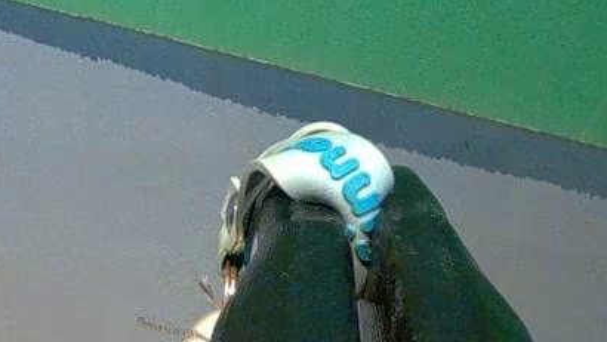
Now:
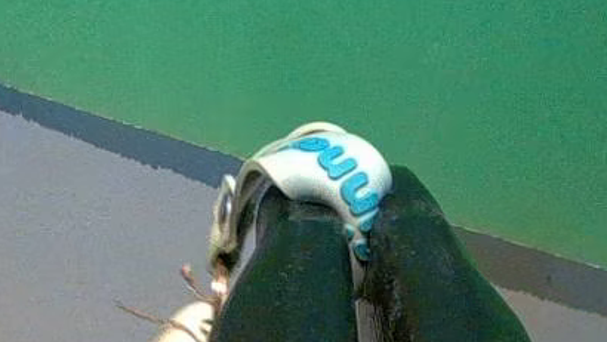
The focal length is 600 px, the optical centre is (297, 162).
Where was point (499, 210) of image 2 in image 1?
[414, 72]
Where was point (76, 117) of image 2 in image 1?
[12, 12]
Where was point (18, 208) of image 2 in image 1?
out of view
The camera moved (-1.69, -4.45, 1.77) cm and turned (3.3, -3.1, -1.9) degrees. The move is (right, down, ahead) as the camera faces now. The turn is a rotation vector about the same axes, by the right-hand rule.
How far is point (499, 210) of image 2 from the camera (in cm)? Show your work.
In image 1: (414, 72)
Lens distortion: small
Without the rotation = (414, 72) rotated by (-3.3, 3.1, 1.9) degrees = (450, 111)
Shift in y = 111 - 210 = -99 px
Pixels from centre = 111 - 162 = -51 px
Depth = (focal length × move down - pixels from centre × move ahead) / shift = (600 × (-4.45) - (-51) × 1.77) / (-99) = (-2670 - (-90.27)) / (-99) = -2579.73 / (-99) = 26.1 cm
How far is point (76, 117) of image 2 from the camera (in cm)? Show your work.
In image 1: (12, 12)
Lens distortion: small
Without the rotation = (12, 12) rotated by (-3.3, 3.1, 1.9) degrees = (58, 43)
Shift in y = 43 - 117 = -74 px
Pixels from centre = 43 - 162 = -119 px
Depth = (focal length × move down - pixels from centre × move ahead) / shift = (600 × (-4.45) - (-119) × 1.77) / (-74) = (-2670 - (-210.63)) / (-74) = -2459.37 / (-74) = 33.2 cm
